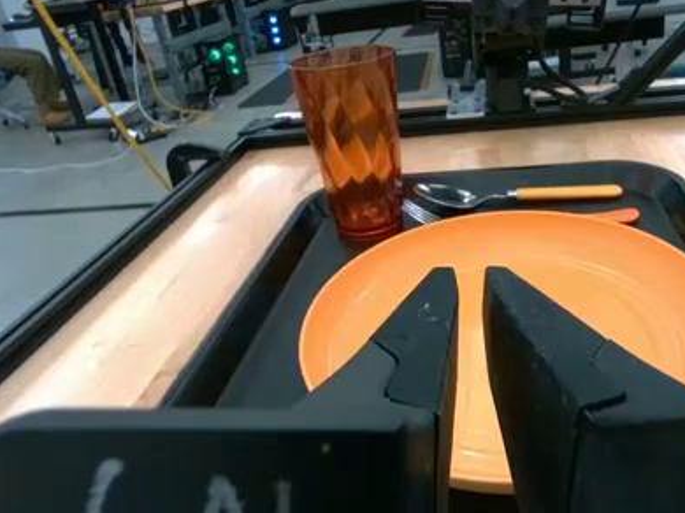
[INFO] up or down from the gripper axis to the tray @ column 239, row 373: down
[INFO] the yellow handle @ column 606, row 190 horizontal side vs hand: right
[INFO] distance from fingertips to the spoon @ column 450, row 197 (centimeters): 42.8
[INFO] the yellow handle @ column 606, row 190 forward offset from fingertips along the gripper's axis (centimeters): 39.4
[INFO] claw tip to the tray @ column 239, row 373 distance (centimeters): 30.2
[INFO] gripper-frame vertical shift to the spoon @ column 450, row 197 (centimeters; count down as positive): 12.3
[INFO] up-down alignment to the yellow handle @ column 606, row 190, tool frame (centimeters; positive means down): 11.1
